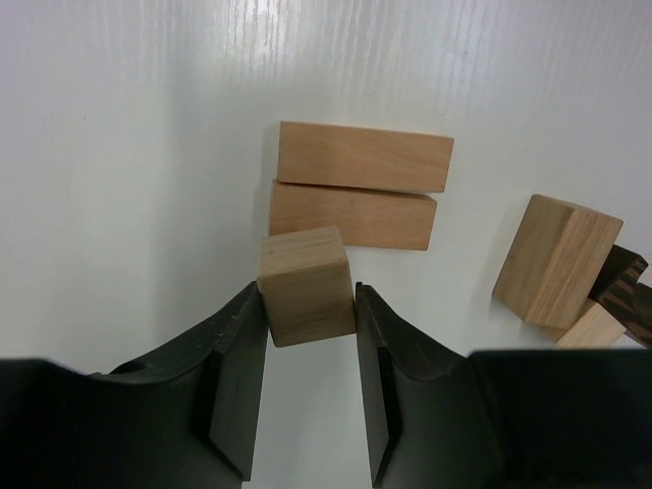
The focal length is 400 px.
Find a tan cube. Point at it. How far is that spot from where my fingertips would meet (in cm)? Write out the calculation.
Where the fingertips would meet: pixel (311, 294), depth ≈ 14.9 cm
Tan cube: pixel (304, 275), depth ≈ 13.4 cm
Forward = object depth - fingertip depth = 13.4 - 14.9 = -1.5 cm
Right of the fingertips ≈ -0.2 cm
Down from the fingertips ≈ -0.8 cm
Total distance = sqrt(forward^2 + right^2 + down^2) = sqrt((-1.5)^2 + (-0.2)^2 + (-0.8)^2) = 1.7 cm
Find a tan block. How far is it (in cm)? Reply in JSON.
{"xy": [596, 330], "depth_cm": 20.3}
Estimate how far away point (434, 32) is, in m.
0.168
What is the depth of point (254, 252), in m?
0.188
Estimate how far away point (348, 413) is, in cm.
23.2
